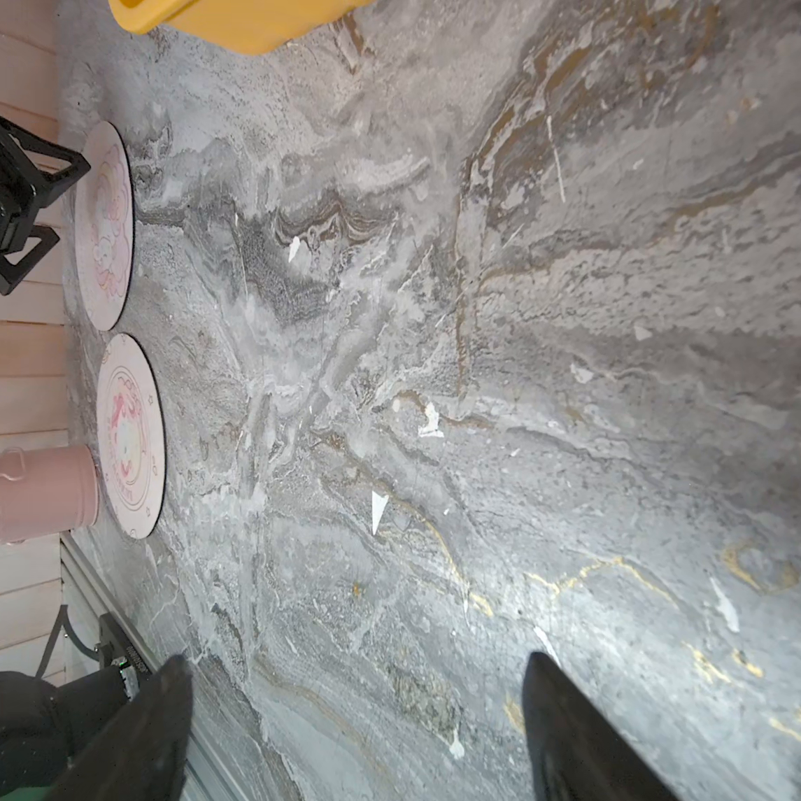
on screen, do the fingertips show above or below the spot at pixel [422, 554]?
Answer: below
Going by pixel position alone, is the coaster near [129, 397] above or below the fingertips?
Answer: above
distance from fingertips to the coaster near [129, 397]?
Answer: 0.417m
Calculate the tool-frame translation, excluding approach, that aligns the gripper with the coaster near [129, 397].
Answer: left by 0.225m; down by 0.096m
